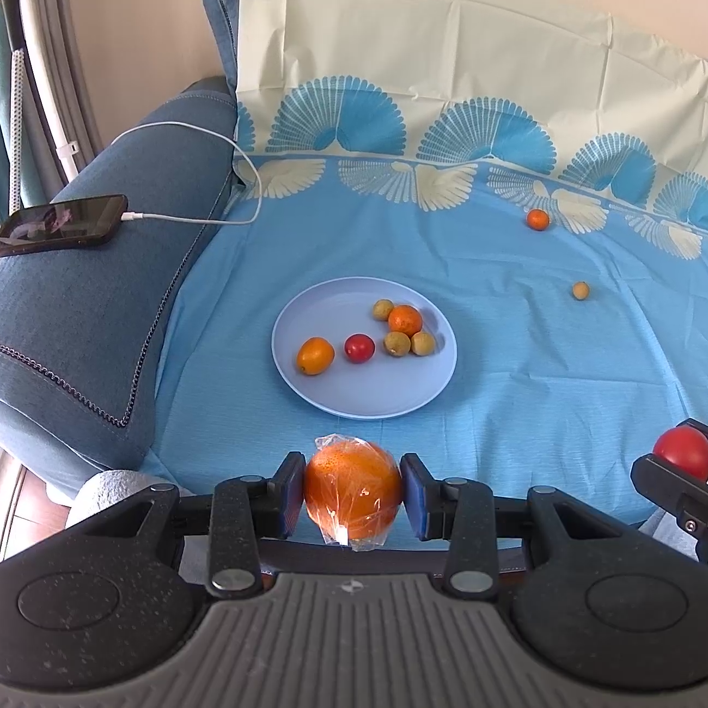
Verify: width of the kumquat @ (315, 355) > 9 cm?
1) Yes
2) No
2)
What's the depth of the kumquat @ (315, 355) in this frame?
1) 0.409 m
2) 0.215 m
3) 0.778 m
1)
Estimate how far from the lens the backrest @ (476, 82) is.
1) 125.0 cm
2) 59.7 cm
2)
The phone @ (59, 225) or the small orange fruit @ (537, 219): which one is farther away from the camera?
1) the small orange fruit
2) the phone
1)
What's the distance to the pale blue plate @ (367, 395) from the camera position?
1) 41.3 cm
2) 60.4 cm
1)
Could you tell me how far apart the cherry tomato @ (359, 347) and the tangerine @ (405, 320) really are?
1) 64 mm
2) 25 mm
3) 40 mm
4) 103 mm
1)
